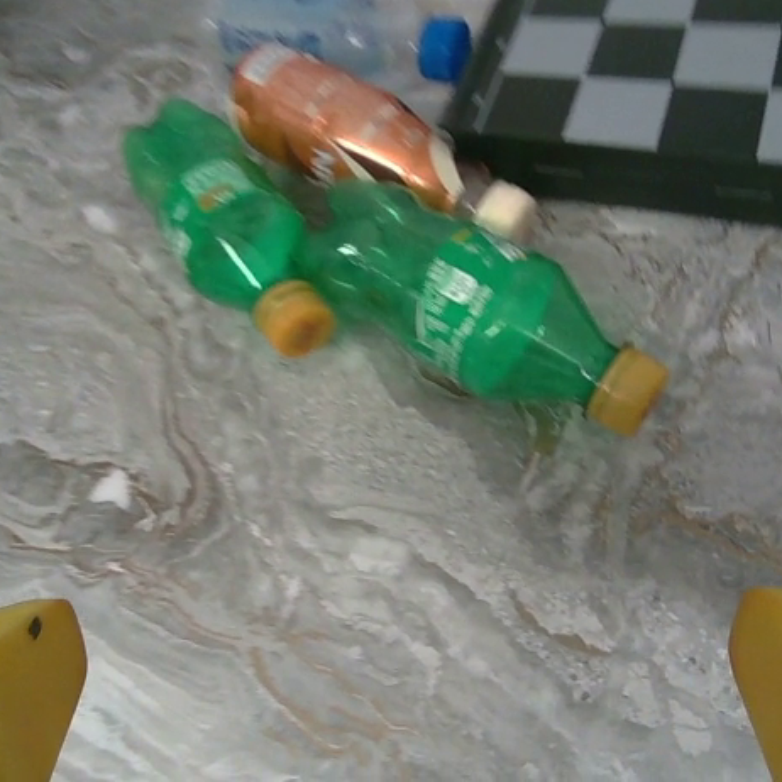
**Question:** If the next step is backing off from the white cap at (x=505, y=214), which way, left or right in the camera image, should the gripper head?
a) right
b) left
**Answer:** b

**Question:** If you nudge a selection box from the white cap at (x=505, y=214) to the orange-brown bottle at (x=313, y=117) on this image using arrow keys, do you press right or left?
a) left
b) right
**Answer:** a

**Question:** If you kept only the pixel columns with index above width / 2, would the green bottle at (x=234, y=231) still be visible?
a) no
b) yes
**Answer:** a

